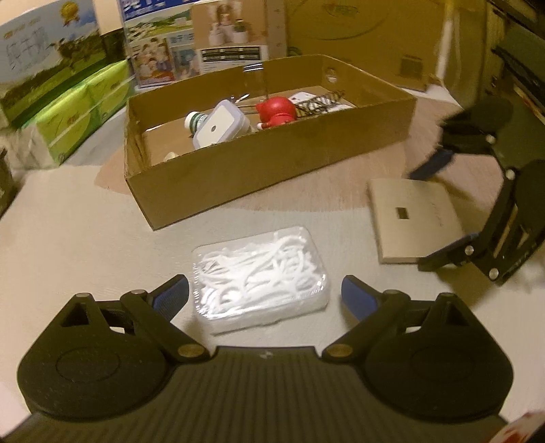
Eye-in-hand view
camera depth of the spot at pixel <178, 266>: 18.9 cm
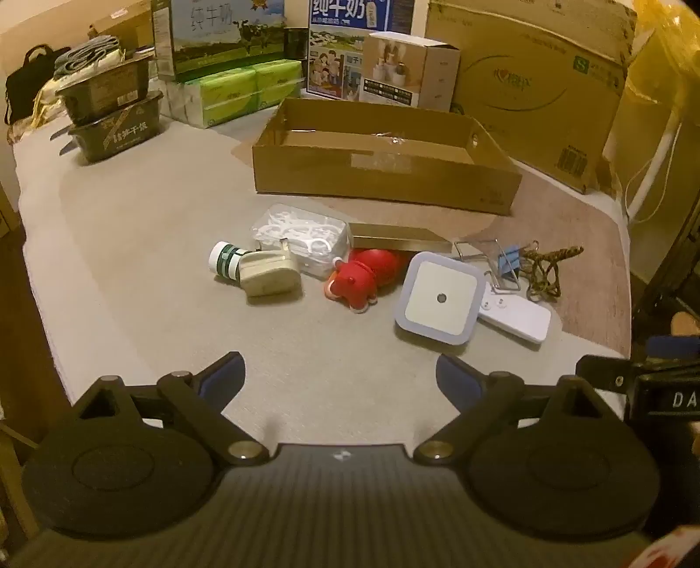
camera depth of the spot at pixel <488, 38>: 42.3 cm
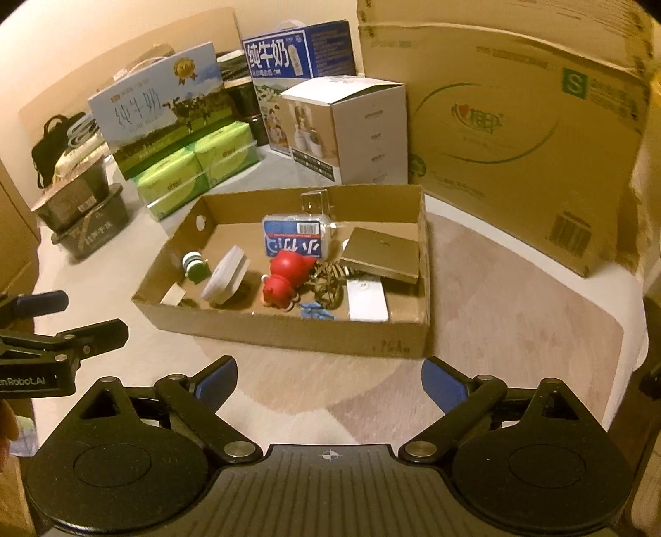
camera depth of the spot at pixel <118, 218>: 53.7 cm
